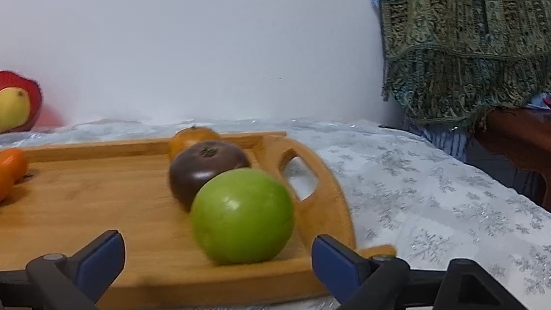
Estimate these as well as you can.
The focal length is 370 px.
For the green fruit located at (x=241, y=213), the width is 0.057 m.
The direct distance between the dark purple fruit located at (x=205, y=159) and the patterned shawl located at (x=471, y=17) works out to 0.689 m.
In this photo, of the dark purple fruit located at (x=205, y=159) and the patterned shawl located at (x=471, y=17), the more distant one is the patterned shawl.
